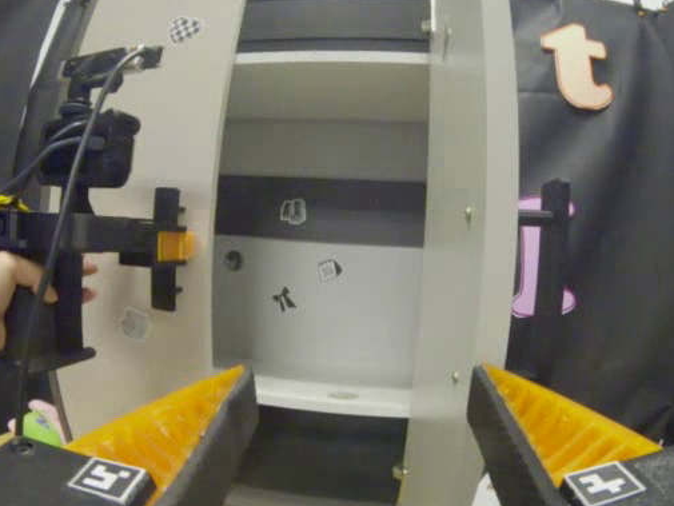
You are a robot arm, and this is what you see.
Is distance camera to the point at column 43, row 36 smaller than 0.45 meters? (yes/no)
no
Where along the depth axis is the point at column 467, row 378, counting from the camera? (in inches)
7 inches
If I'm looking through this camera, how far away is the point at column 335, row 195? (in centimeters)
71 centimeters
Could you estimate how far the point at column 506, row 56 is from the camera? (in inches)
7 inches
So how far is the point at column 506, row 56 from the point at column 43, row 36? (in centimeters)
142 centimeters
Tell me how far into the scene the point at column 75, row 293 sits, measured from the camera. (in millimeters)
294 millimeters
